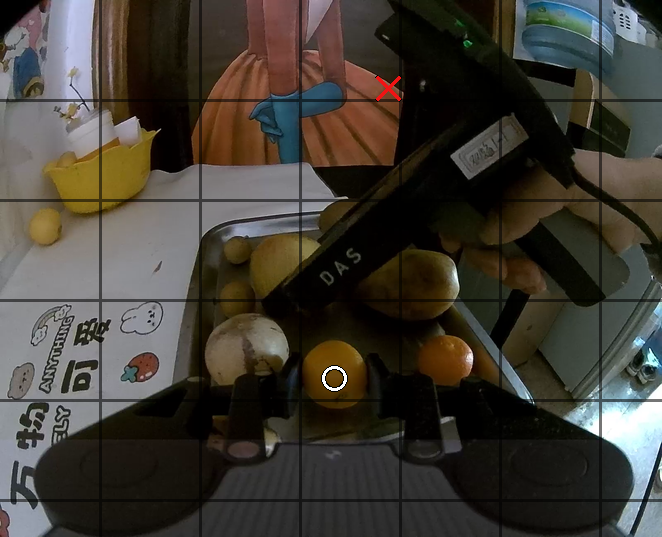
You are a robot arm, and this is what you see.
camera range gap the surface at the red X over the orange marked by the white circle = 0.617m
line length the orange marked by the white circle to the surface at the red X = 0.884m
